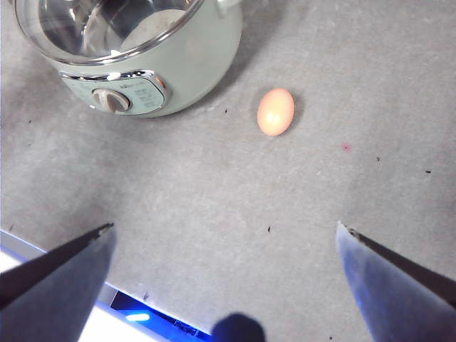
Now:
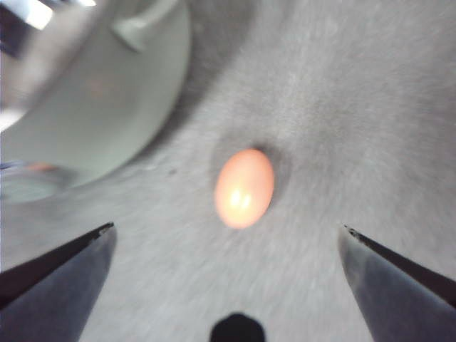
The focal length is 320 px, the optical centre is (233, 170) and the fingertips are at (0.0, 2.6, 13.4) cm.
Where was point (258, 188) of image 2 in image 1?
[284, 111]
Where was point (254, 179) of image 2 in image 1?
[282, 105]
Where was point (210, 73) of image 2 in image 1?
[251, 51]
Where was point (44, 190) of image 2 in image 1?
[158, 100]
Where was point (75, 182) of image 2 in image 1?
[169, 103]
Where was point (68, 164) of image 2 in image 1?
[171, 83]
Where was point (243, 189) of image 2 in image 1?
[274, 111]
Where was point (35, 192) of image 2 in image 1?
[152, 100]
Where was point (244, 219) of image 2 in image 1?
[274, 129]
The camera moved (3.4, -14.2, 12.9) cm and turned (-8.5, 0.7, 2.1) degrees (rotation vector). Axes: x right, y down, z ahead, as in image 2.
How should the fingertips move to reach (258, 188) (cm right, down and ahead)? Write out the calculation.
Match in image 1: (284, 111)
Lens distortion: small
With the camera's turn undone = (284, 111) rotated by (8.5, -0.7, -2.1) degrees = (279, 58)
Parallax in y = 58 − 188 = -130 px
Pixels from centre = 58 − 170 = -112 px
Depth = (focal length × move down − pixels from centre × move ahead) / parallax = (320 × (-14.2) − (-112) × 12.9) / (-130) = (-4544 − (-1444.8)) / (-130) = -3099.2 / (-130) = 23.8 cm
Right of the camera = (x − centre x) × depth / focal length = (258 − 233) × 23.8 / 320 = 1.9 cm
Down from the camera = (y − centre y) × depth / focal length = (188 − 170) × 23.8 / 320 = 1.3 cm
From the fingertips = (right, down, depth) − fingertips = (1.9, 1.3, 23.8) − (0.0, 2.6, 13.4) = (1.9, -1.3, 10.4) cm
Would the fingertips close on that exact spot? no
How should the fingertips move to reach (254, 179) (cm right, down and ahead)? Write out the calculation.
Match in image 1: (282, 105)
Lens distortion: small
With the camera's turn undone = (282, 105) rotated by (8.5, -0.7, -2.1) degrees = (277, 52)
Parallax in y = 52 − 179 = -127 px
Pixels from centre = 52 − 170 = -118 px
Depth = (focal length × move down − pixels from centre × move ahead) / parallax = (320 × (-14.2) − (-118) × 12.9) / (-127) = (-4544 − (-1522.2)) / (-127) = -3021.8 / (-127) = 23.8 cm
Right of the camera = (x − centre x) × depth / focal length = (254 − 233) × 23.8 / 320 = 1.6 cm
Down from the camera = (y − centre y) × depth / focal length = (179 − 170) × 23.8 / 320 = 0.7 cm
From the fingertips = (right, down, depth) − fingertips = (1.6, 0.7, 23.8) − (0.0, 2.6, 13.4) = (1.6, -1.9, 10.4) cm
Would the fingertips close on that exact spot? no
